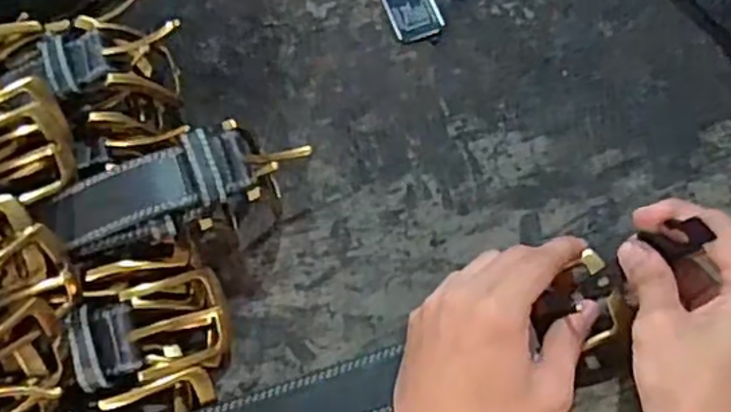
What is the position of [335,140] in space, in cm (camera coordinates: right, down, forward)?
(-1.8, -4.1, 48.4)

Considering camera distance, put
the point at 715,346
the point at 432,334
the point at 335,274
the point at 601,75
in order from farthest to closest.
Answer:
the point at 601,75 > the point at 335,274 > the point at 432,334 > the point at 715,346

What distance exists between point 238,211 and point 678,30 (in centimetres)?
31.2

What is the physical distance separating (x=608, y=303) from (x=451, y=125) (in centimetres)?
14.7

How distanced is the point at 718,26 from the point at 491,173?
0.609 feet

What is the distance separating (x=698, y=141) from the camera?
1.596ft

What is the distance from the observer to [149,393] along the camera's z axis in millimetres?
400

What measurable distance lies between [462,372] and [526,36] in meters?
0.248

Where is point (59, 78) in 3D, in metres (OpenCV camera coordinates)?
(-0.163, -0.068, 0.415)

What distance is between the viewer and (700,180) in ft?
1.559

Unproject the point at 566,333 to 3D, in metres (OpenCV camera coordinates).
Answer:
(0.100, 0.063, 0.393)

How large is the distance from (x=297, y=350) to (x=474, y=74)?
0.683 feet

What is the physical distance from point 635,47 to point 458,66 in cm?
11.7

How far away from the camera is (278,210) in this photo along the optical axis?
18.15 inches

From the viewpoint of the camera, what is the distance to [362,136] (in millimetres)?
486

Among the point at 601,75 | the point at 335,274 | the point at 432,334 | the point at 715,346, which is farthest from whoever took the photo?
the point at 601,75

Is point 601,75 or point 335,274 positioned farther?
point 601,75

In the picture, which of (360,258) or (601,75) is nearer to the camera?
(360,258)

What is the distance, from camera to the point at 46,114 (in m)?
0.401

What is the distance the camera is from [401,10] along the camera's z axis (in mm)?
522

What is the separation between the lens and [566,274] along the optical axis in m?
0.427

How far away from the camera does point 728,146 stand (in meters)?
0.484

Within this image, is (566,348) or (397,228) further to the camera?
(397,228)
